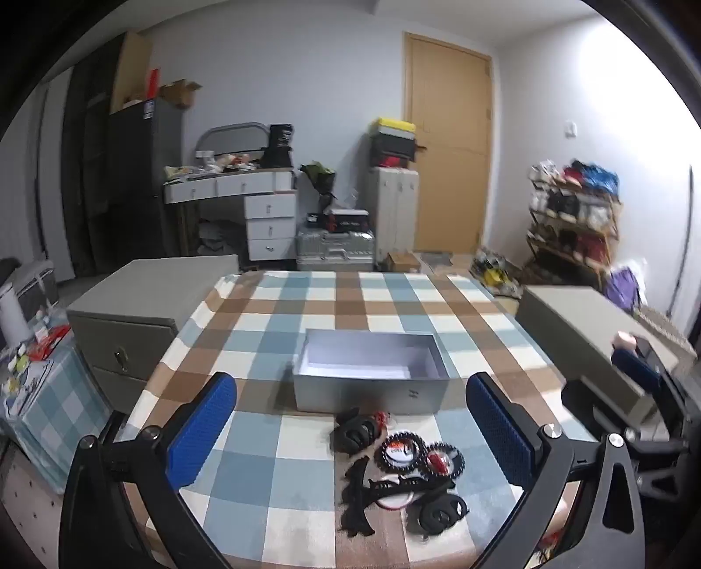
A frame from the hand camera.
between the spot at (407, 142) and the spot at (343, 402) which is further from camera
Answer in a sentence.
=> Given the spot at (407, 142) and the spot at (343, 402), the farther one from the lens is the spot at (407, 142).
In this photo, does the spot at (415, 304) lie less than 80 cm from the point the shot was taken from?
=> yes
From where the camera sits, does the spot at (377, 419) lie nearer than the spot at (242, 244)?
=> yes
